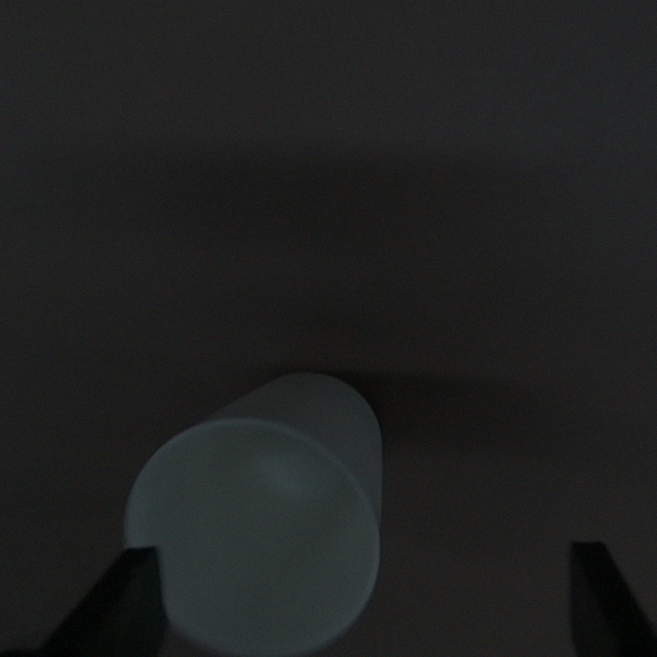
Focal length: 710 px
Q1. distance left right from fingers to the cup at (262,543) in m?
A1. left by 0.043m

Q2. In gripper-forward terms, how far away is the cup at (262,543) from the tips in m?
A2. 0.091m

